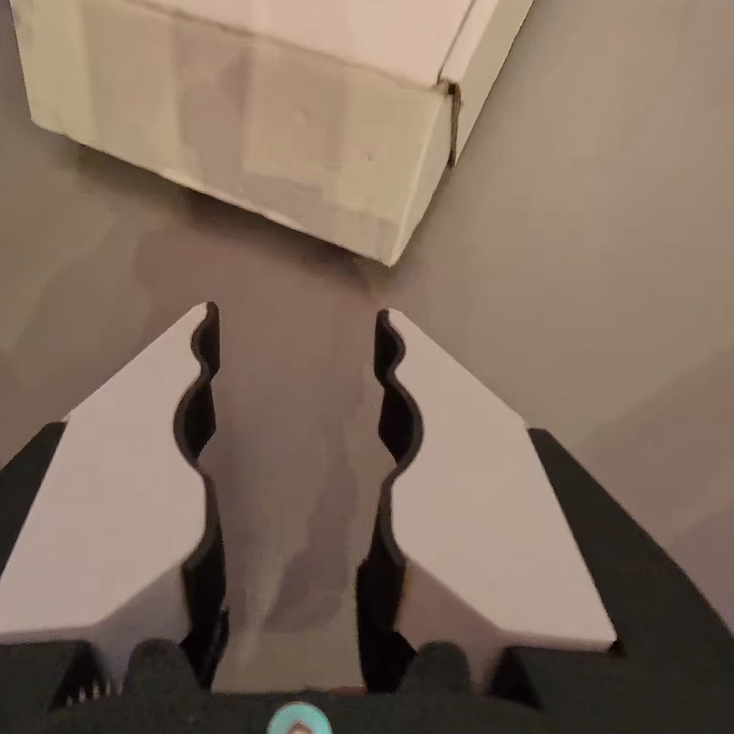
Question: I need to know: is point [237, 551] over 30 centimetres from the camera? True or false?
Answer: False.

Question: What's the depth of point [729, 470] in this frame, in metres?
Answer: Approx. 0.172 metres.

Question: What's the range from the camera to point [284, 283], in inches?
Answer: Approx. 7.6 inches.

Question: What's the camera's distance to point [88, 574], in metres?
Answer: Approx. 0.064 metres.

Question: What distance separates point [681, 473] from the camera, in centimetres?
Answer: Approx. 17.3 centimetres.

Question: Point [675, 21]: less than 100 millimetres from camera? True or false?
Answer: False.

